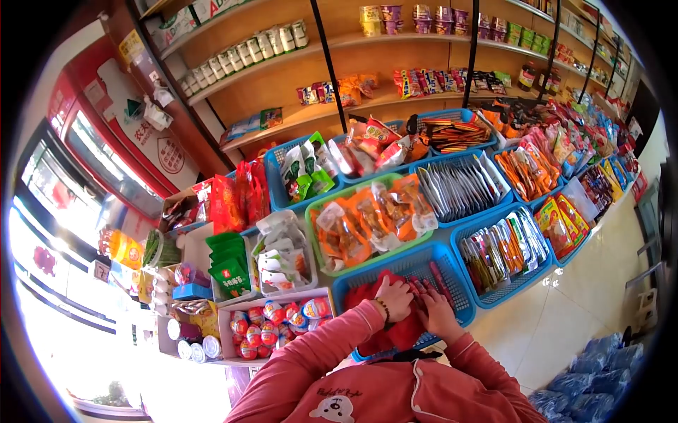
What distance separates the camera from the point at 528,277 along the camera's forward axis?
1.475 feet

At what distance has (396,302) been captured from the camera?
428mm

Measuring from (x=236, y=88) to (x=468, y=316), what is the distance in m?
1.813

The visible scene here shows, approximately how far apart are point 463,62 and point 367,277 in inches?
69.64

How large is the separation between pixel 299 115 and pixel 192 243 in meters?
1.167

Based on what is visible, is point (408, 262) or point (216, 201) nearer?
point (408, 262)

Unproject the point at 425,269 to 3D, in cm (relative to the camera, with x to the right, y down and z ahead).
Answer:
(23.7, 16.4, 58.8)

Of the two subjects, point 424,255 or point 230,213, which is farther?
point 230,213

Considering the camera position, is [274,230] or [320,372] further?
[274,230]

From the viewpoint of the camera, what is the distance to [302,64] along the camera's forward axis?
1246mm

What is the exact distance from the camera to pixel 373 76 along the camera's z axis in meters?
1.354

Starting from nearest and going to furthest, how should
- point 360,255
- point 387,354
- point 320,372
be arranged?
point 320,372
point 387,354
point 360,255

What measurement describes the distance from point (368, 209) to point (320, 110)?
1.134 m

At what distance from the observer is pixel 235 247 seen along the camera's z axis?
0.558 meters

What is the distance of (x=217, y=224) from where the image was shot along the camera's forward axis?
692 millimetres

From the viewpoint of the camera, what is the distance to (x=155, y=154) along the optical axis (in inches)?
46.35

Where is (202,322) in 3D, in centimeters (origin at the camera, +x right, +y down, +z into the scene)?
(-48.5, 37.9, 56.3)

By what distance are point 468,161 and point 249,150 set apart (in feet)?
5.900

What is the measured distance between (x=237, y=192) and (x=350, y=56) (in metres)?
1.336

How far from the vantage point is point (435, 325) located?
406mm

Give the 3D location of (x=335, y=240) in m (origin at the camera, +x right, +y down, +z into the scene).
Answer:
(-0.022, 0.077, 0.609)

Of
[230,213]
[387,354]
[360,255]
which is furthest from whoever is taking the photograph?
[230,213]

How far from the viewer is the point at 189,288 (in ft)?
1.753
